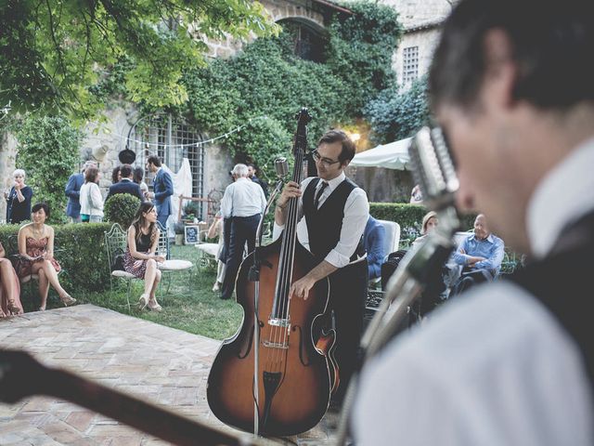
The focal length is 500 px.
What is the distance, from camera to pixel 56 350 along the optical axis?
457 centimetres

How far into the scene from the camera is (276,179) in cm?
1377

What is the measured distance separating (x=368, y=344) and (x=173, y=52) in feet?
15.1

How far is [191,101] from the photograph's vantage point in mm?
13023

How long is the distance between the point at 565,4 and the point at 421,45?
60.0ft

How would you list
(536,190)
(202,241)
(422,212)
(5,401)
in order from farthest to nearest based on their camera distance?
(202,241), (422,212), (5,401), (536,190)

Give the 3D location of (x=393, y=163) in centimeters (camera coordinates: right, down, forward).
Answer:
(226, -140, 1169)

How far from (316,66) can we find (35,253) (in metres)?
11.5

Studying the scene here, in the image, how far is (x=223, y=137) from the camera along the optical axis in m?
13.7

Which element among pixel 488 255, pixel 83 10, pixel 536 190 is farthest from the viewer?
pixel 488 255

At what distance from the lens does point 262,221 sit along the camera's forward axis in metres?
2.83

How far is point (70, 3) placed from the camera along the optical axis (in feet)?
12.8

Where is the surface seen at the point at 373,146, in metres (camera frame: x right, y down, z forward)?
(2.59, -2.59, 16.94)

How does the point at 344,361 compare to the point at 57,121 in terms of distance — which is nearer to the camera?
the point at 344,361

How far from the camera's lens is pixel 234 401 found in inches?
117

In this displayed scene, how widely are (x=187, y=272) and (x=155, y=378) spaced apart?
4.86 metres

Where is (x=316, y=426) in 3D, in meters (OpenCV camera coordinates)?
(0.13, 1.36, 3.35)

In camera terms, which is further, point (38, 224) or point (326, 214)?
point (38, 224)

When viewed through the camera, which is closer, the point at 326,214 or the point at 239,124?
the point at 326,214

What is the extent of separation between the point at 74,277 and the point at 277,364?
519 centimetres

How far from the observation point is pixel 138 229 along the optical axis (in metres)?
6.67

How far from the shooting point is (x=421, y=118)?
51.8 ft

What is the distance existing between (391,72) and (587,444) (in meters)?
17.8
